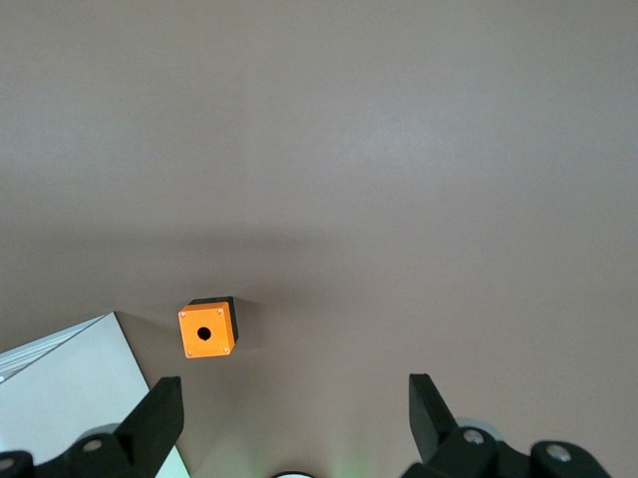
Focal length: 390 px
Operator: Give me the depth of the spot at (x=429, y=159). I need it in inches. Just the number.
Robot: 24.0
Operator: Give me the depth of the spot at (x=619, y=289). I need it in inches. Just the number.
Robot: 24.9
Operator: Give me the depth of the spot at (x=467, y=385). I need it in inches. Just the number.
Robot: 26.5
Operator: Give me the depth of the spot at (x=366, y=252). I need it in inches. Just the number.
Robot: 25.1
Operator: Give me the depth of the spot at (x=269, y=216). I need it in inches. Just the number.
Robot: 24.9
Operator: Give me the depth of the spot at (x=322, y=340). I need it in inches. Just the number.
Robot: 26.3
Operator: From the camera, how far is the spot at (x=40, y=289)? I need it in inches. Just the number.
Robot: 26.3
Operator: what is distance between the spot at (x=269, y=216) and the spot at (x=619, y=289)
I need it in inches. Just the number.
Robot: 23.3
